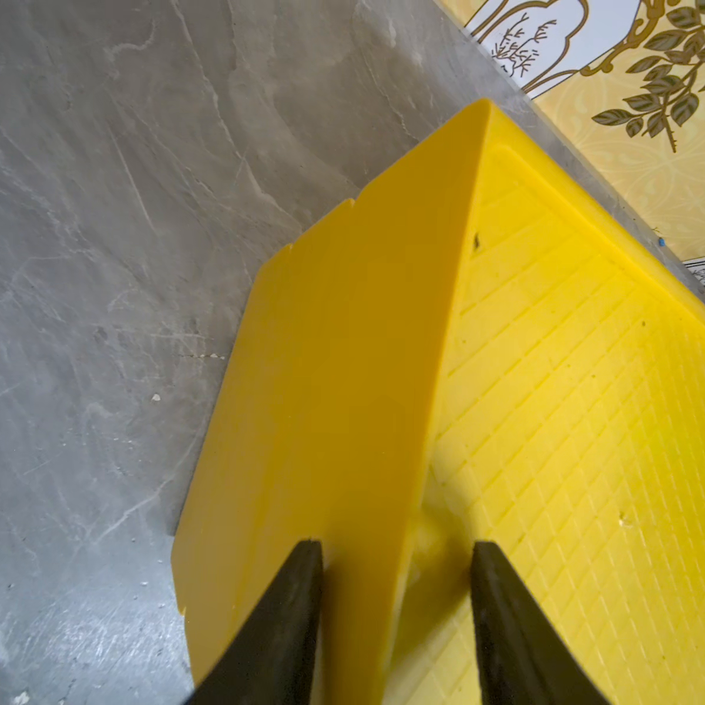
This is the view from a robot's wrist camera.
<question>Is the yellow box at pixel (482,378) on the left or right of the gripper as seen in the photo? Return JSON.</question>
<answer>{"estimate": "right"}</answer>
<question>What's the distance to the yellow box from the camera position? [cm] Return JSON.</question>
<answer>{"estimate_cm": 10}</answer>
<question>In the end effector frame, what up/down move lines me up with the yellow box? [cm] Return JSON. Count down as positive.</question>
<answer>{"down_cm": -3}</answer>
